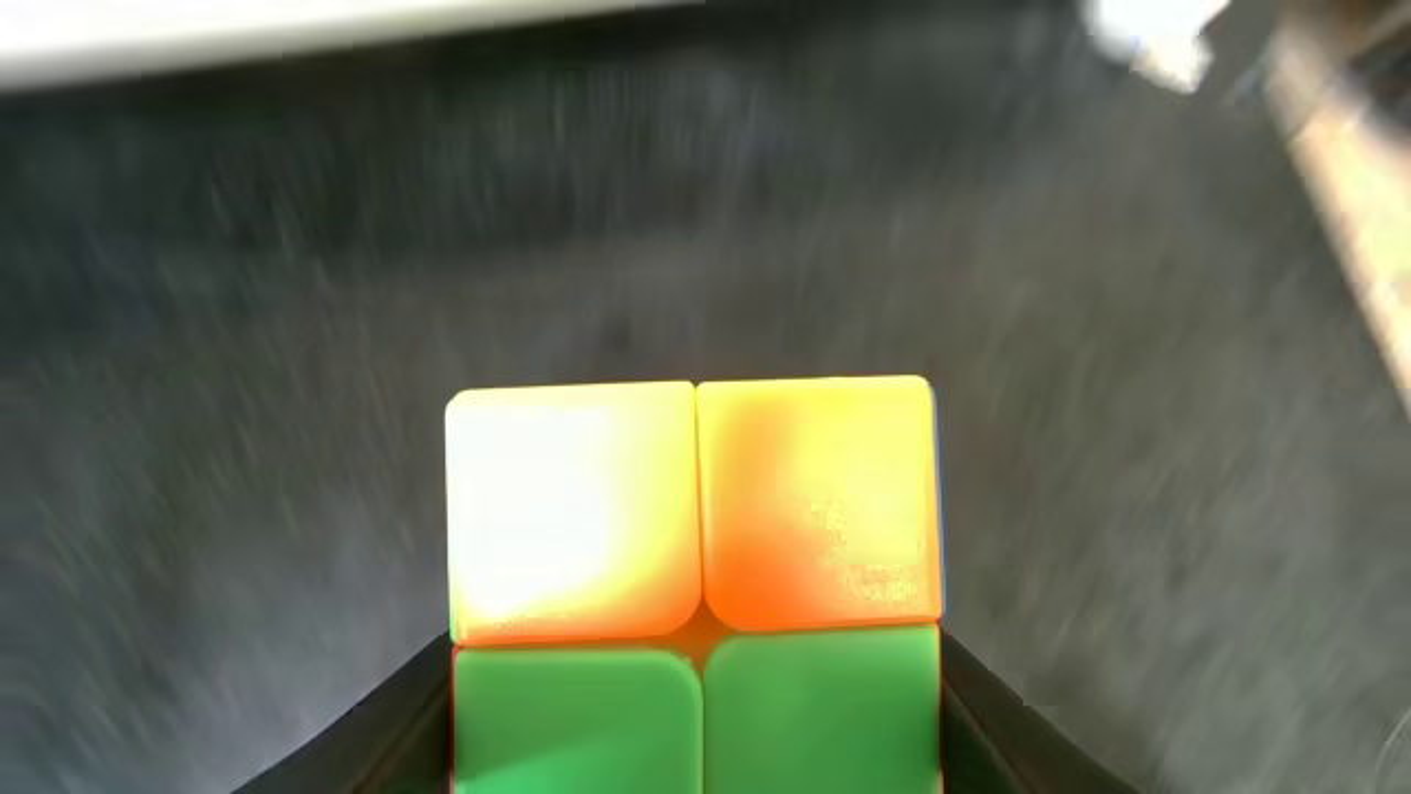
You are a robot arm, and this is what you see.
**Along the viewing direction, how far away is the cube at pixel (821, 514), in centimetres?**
8.2

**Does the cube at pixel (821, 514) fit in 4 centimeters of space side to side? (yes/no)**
yes

